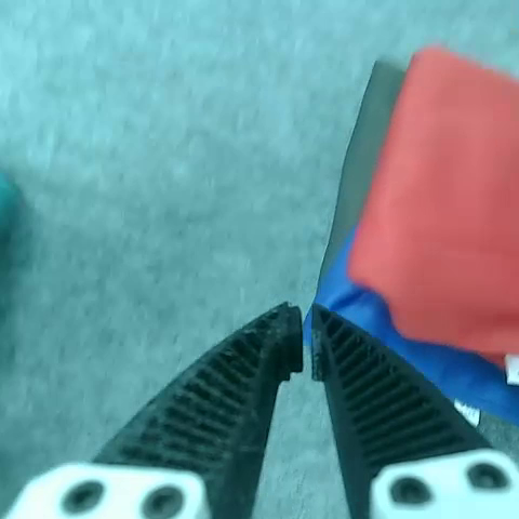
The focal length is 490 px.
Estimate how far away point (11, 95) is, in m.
0.278
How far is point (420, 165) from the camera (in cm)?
23.7
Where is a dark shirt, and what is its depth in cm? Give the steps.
Position in the image: (366, 161)
Edge pixels: (324, 279), (391, 62)
Size in the image = √((391 − 324)² + (279 − 62)²) = 227 px
True size ≈ 13.0 cm
Distance from the camera = focal length × true size ÷ size in the image = 490 × 13.0 ÷ 227 = 28.1 cm
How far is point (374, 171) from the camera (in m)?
0.272
